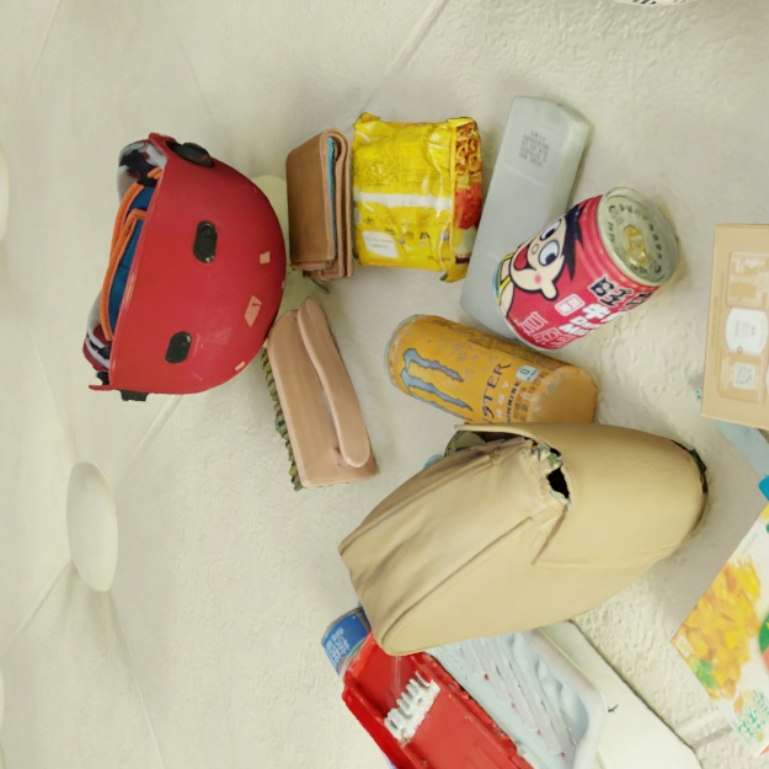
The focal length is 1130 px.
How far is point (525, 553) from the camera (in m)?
0.553
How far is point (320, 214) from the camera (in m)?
0.833
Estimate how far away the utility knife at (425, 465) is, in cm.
84.2
